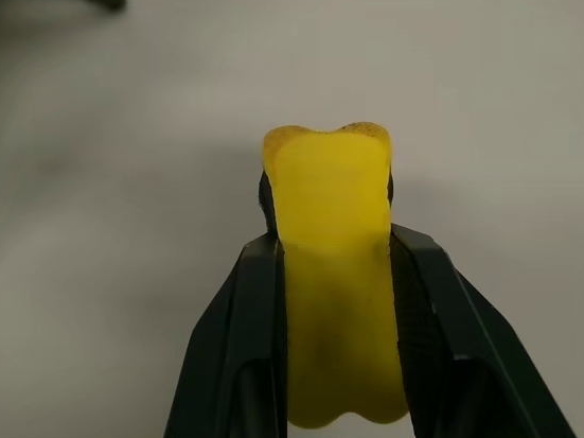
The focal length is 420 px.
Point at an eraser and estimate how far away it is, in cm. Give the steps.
Pixel: (335, 269)
Edge pixels: (325, 132), (344, 412)
Size in the image = sqrt((344 - 325)^2 + (412 - 132)^2) = 281 px
True size ≈ 6.2 cm
Distance = focal length * true size / size in the image = 420 * 6.2 / 281 = 9.3 cm
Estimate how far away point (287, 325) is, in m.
0.089
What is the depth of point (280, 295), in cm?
8.1
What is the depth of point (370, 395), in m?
0.083
